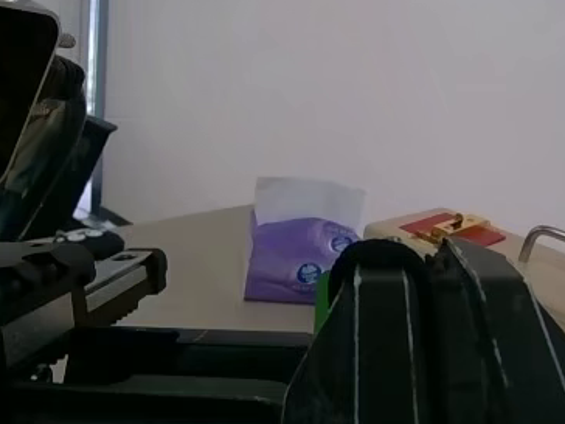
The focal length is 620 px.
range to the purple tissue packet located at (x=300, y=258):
54.9 cm.
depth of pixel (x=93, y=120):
93.9 cm.
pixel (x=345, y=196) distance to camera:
58.6 cm.
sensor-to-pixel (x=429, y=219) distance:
46.5 cm.
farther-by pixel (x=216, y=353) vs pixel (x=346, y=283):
4.5 cm.
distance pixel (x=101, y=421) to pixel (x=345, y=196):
50.0 cm.
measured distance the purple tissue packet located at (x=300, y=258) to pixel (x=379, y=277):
47.2 cm.
